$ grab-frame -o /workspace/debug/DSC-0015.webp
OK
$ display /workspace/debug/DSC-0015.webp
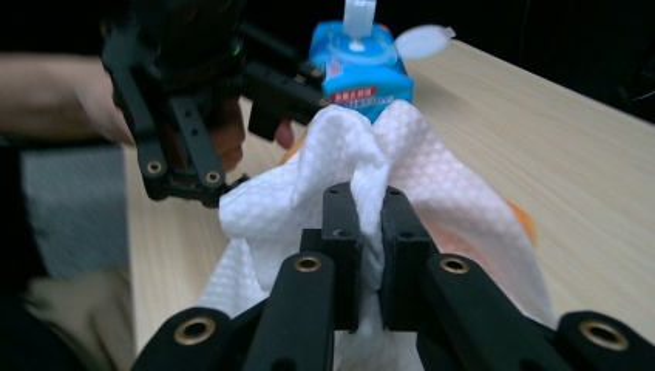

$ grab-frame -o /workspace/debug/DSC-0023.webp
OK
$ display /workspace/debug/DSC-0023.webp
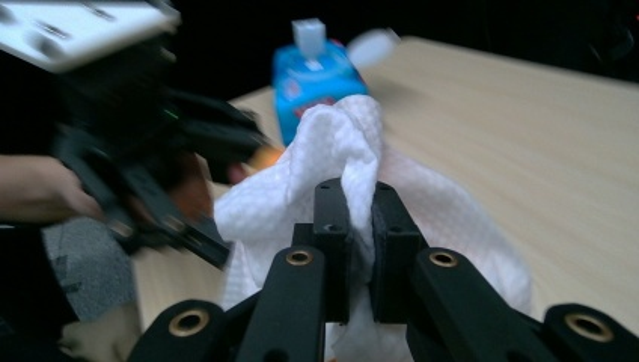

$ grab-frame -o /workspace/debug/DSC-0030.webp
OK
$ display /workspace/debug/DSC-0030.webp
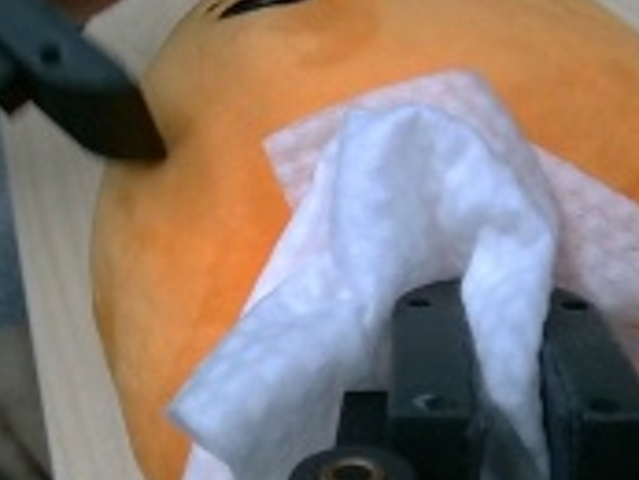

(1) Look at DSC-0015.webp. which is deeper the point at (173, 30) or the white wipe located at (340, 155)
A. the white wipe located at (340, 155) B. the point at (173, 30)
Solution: B. the point at (173, 30)
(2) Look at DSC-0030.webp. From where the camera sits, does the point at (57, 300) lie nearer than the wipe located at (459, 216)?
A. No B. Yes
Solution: A. No
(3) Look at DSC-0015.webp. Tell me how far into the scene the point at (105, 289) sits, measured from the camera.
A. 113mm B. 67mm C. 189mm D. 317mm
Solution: D. 317mm
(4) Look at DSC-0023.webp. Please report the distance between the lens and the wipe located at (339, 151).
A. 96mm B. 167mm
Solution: A. 96mm
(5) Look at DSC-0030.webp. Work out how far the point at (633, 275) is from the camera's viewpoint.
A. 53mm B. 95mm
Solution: B. 95mm
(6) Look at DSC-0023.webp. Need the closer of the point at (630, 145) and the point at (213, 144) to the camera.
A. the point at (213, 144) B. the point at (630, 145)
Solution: A. the point at (213, 144)
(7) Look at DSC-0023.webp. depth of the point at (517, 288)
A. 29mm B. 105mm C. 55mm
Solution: B. 105mm
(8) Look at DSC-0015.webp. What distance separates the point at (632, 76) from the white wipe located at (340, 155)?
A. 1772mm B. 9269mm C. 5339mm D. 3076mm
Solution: A. 1772mm
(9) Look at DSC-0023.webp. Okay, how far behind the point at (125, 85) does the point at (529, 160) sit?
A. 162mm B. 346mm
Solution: A. 162mm
